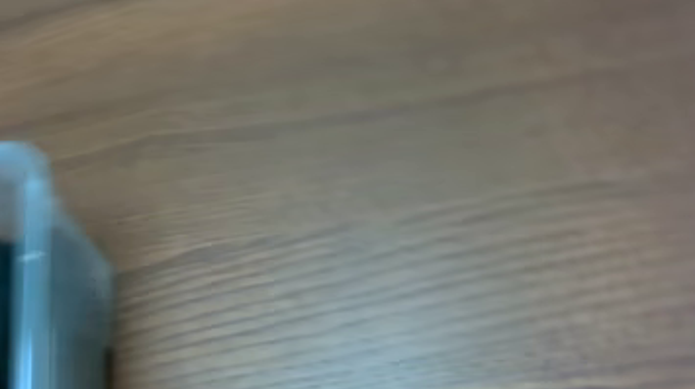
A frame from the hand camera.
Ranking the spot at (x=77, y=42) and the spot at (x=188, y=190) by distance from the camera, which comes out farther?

The spot at (x=77, y=42).

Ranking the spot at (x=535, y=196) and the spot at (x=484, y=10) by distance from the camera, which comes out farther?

The spot at (x=484, y=10).

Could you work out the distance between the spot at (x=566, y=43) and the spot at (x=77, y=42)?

40.5 cm.

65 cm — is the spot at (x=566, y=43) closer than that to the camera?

Yes.

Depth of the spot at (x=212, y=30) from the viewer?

53.4 cm.

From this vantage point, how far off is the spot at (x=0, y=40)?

55.3 cm.

